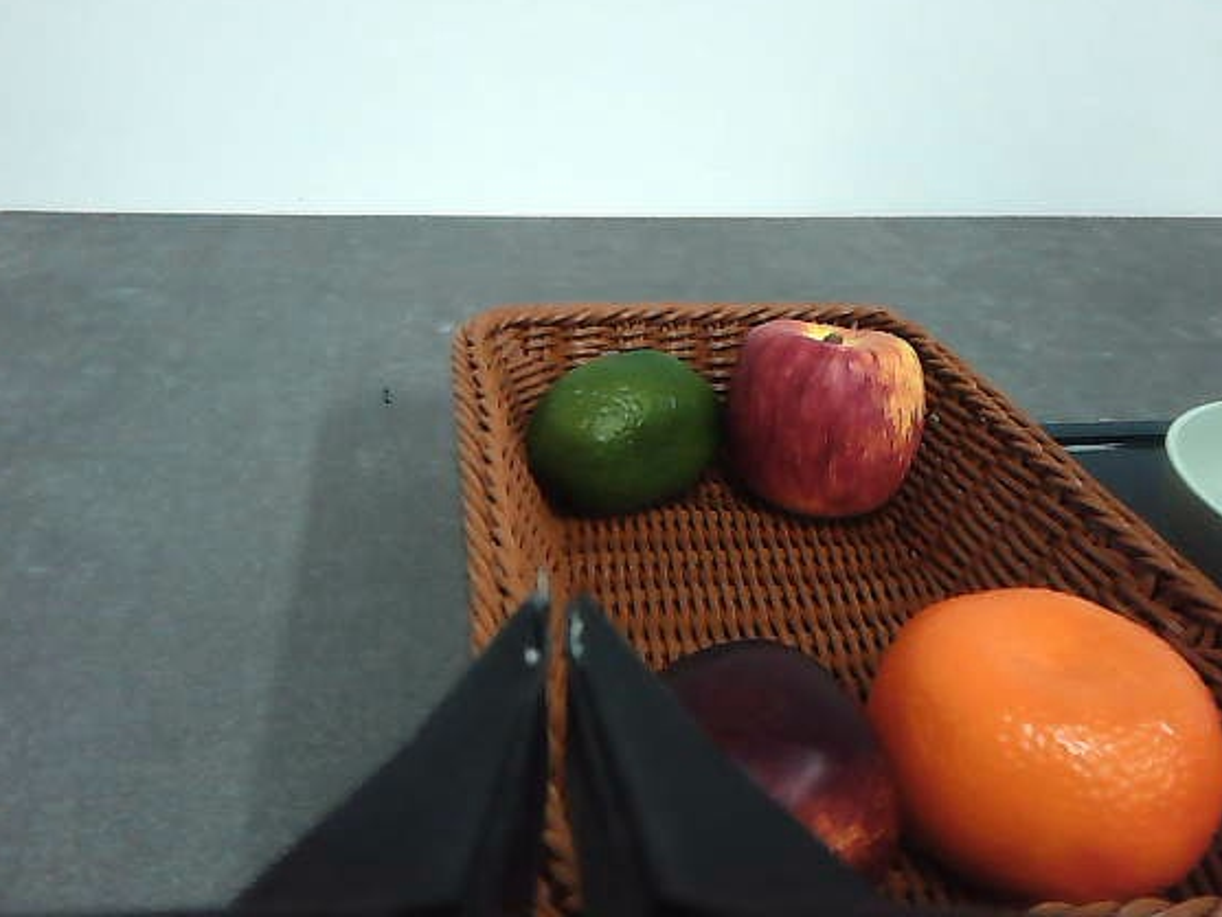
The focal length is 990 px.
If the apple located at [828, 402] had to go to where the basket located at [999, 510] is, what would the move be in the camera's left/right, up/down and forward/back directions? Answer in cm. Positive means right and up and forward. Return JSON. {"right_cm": 5.5, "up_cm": -3.6, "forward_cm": -0.9}
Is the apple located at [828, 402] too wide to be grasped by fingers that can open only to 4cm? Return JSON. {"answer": true}
